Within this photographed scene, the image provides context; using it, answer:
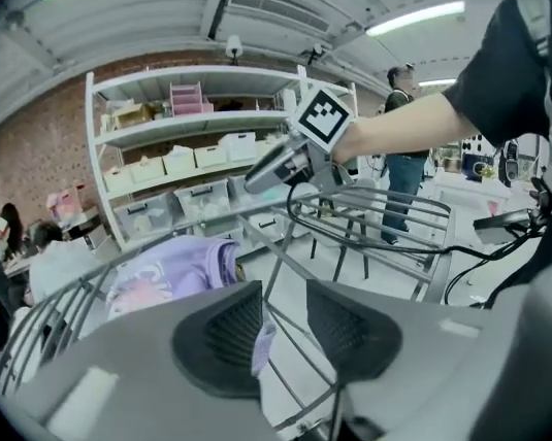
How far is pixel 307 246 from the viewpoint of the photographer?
1736 millimetres

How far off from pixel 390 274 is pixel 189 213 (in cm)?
175.1

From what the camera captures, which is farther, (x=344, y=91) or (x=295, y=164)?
(x=344, y=91)

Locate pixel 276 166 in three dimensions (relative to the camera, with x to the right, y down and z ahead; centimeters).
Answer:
(-0.1, -8.1, 22.3)

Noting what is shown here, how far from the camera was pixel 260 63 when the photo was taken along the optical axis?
4.924 feet

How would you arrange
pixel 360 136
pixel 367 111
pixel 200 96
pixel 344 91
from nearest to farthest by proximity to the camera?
pixel 360 136, pixel 200 96, pixel 344 91, pixel 367 111

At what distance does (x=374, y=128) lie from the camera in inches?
7.51

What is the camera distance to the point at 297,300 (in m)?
1.127

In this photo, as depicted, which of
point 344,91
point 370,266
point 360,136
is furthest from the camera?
point 344,91

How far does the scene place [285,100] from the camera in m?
1.330

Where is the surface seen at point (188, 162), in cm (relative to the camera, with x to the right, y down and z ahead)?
(-70.0, -44.7, 110.1)

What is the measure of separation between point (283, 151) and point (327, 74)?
10.498 feet

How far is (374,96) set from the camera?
2.762m

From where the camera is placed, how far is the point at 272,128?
1.862 m

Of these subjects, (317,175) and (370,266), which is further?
(370,266)

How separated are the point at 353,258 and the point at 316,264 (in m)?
0.375

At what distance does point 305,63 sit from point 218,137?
184.8cm

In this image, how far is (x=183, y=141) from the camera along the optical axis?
146.9 cm

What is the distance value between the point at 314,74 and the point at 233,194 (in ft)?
8.033

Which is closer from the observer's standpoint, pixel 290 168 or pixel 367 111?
pixel 290 168

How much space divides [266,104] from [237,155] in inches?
45.94

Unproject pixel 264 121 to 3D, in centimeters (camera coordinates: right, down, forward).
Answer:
(-13.4, -105.9, 146.9)

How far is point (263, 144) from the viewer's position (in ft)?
4.433
